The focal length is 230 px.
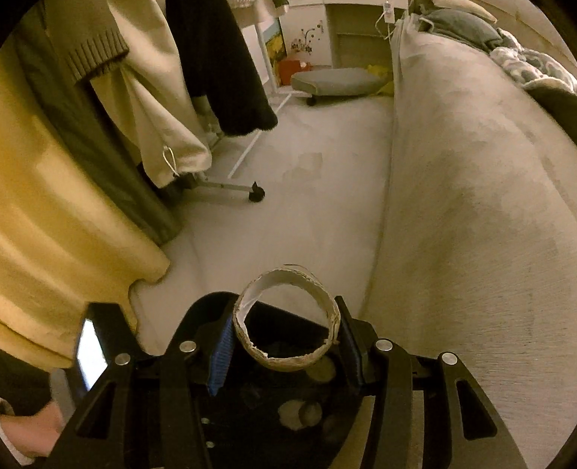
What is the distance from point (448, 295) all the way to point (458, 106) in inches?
8.87

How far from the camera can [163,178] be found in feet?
1.305

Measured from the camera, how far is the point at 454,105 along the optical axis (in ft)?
0.623

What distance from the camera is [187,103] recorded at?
33.5cm

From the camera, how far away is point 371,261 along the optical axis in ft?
1.724

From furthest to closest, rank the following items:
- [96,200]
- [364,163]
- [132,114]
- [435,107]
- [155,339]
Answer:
[364,163], [155,339], [96,200], [132,114], [435,107]

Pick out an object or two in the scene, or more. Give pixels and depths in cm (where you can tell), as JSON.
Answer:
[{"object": "beige sofa", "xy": [473, 214], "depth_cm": 11.8}, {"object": "yellow cloth", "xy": [61, 214]}, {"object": "short cardboard tube", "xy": [286, 319], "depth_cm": 22.5}, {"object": "bin", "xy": [207, 311], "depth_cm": 24.7}]

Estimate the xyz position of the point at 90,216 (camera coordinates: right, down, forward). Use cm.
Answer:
(-41.8, -4.2, 35.0)

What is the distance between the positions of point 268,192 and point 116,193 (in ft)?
1.468

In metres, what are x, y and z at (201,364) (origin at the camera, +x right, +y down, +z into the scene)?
(-0.030, 0.045, 0.066)

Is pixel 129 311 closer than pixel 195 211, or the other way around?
pixel 129 311

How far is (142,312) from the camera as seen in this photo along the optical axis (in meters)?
0.559

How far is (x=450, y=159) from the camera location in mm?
166

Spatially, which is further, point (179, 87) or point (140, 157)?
point (140, 157)

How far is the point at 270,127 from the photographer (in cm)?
42.1

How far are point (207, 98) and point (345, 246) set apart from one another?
1.528 feet

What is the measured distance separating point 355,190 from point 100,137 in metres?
0.683

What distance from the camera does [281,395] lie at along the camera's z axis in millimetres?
377
